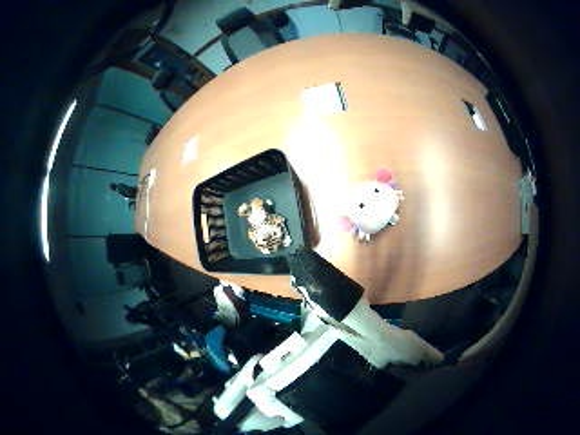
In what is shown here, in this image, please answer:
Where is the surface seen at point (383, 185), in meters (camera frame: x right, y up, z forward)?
(0.218, 0.063, 0.268)

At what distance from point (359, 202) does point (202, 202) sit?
1.656 feet

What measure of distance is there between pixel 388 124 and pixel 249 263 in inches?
24.75

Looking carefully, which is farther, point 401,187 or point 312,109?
point 312,109

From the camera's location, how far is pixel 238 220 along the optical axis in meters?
0.50

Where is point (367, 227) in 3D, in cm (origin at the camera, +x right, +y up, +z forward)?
(17.7, -3.1, 27.8)

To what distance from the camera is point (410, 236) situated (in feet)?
0.96

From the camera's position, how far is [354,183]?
0.36 metres

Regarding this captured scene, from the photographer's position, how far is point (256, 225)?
0.41m

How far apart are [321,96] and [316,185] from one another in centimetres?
34.7

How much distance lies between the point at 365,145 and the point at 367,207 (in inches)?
8.38

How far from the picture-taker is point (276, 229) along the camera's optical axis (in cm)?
38.6

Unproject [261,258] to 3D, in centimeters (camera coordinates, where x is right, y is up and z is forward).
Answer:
(-8.7, -15.3, 44.8)

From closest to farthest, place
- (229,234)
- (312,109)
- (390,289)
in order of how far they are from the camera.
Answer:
(390,289), (312,109), (229,234)

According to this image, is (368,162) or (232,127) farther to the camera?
(232,127)

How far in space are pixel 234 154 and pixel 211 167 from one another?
0.510ft

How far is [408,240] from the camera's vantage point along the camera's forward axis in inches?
11.60

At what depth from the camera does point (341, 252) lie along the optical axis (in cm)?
36.6

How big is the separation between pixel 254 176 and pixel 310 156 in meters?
0.19

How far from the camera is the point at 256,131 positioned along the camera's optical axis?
491 mm

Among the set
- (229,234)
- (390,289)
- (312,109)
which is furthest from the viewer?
(229,234)

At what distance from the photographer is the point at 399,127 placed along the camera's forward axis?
11.81 inches
